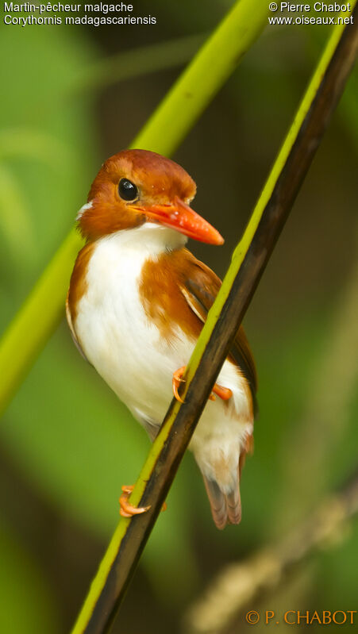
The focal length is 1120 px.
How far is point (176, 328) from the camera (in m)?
0.310
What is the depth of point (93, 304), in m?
0.302
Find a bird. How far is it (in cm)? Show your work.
Pixel: (158, 314)
Opposite edges: (110, 159), (221, 527)
Apparent size = √((221 - 110)² + (527 - 159)²) = 384 px
Real size ≈ 10.4 cm
Depth = focal length × real size / apparent size = 1120 × 10.4 / 384 = 30.3 cm
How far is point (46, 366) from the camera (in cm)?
35.3
